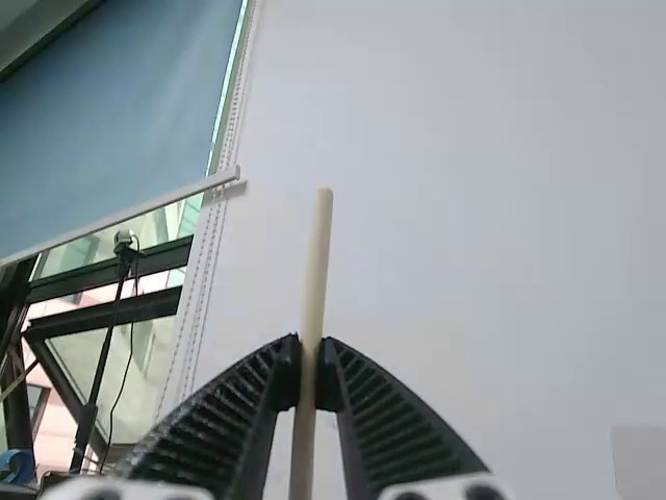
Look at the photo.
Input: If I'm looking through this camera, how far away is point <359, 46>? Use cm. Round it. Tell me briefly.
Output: Roughly 74 cm.
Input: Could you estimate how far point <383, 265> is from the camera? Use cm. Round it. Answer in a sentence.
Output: Point <383, 265> sits about 57 cm away.
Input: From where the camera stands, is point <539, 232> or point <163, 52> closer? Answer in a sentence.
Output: Point <539, 232> is closer to the camera.
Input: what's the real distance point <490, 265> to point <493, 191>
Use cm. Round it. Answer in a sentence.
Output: It comes to 9 cm.
